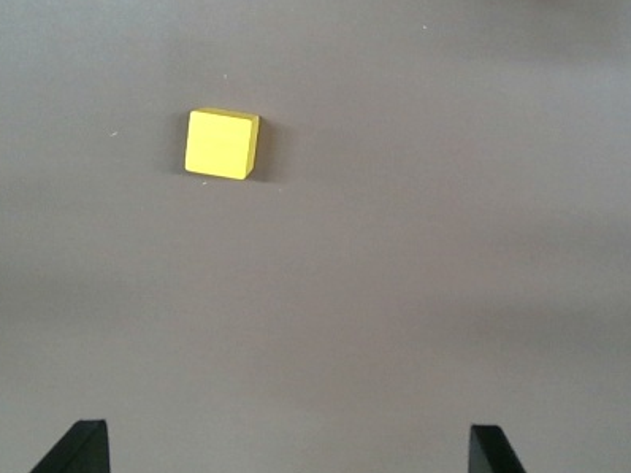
What left/right and up/down correction puts the yellow block dead ahead of the jaws? Measure in millimeters. A rough figure will do. Use a full sentence. -> The gripper is lined up with the yellow block once it moves 77 millimetres left and 86 millimetres up.
Is the yellow block still farther away than 700 millimetres along the line the tool tip is pointing? Answer yes or no. -> no
